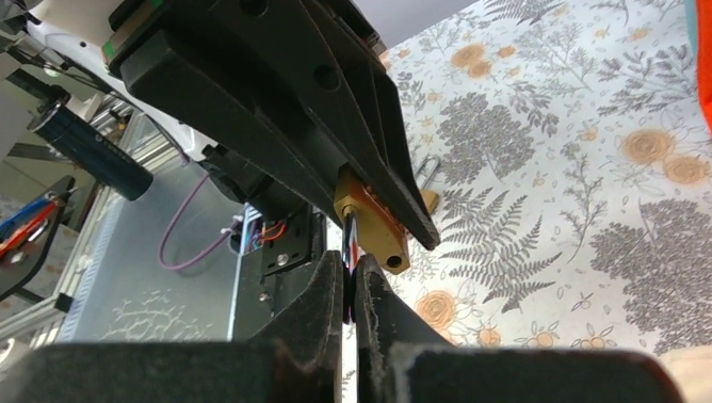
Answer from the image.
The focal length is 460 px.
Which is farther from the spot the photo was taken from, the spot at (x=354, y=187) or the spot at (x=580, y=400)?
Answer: The spot at (x=354, y=187) is farther.
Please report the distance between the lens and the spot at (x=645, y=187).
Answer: That's 38.4cm.
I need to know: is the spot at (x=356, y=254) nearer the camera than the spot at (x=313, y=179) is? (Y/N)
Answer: Y
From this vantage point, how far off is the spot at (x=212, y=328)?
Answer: Around 55.3cm.
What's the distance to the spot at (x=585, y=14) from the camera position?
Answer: Roughly 54.6cm from the viewpoint.
